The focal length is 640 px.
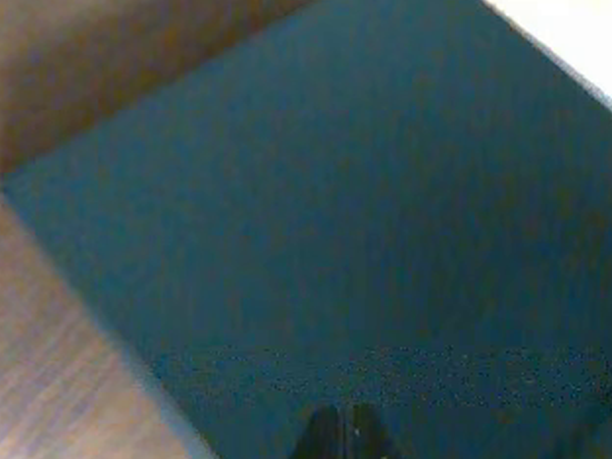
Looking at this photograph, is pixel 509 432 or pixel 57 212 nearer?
pixel 509 432

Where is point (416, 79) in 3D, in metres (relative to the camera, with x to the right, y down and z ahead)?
(0.045, -0.060, 0.251)

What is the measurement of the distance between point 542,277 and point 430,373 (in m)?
0.053

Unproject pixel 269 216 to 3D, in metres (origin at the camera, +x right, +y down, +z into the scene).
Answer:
(-0.012, -0.005, 0.223)

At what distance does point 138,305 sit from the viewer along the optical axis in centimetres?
20.9

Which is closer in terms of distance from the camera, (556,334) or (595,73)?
(556,334)

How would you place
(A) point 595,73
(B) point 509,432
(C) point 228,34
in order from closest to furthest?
(B) point 509,432, (C) point 228,34, (A) point 595,73

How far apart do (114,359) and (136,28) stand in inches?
6.30

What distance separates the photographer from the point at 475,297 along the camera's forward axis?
21.0 centimetres

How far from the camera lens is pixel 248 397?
19.5 centimetres

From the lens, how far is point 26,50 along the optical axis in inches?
11.38

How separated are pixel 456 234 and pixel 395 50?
86 millimetres

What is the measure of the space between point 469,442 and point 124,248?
0.126 metres

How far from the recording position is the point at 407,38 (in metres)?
0.261

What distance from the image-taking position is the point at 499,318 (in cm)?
20.7

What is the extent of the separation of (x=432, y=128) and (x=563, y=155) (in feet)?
0.166

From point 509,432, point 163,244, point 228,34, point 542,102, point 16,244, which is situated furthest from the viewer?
point 228,34

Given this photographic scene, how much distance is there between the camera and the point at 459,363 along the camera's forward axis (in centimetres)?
19.9

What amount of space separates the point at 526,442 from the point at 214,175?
0.135 meters

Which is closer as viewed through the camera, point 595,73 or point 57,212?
point 57,212

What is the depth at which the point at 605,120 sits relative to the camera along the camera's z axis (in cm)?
24.4

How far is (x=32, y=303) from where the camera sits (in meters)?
0.297

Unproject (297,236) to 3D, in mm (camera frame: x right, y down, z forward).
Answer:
(-3, 2, 220)
